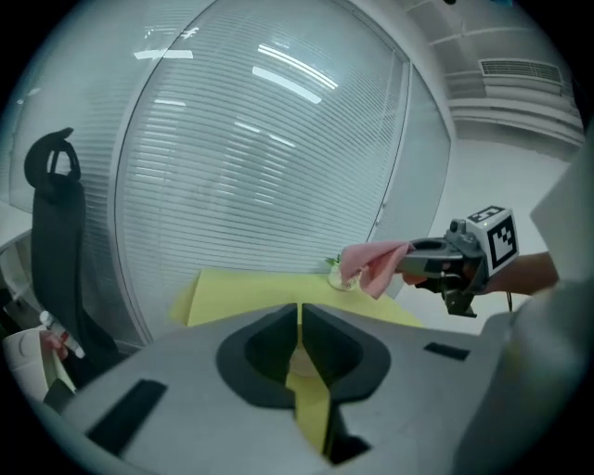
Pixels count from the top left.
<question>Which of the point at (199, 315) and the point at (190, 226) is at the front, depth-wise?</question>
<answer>The point at (199, 315) is nearer the lens.</answer>
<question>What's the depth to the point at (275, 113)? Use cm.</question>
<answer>Roughly 36.1 cm.</answer>
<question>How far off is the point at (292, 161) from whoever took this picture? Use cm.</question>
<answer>It's 44.5 cm away.</answer>
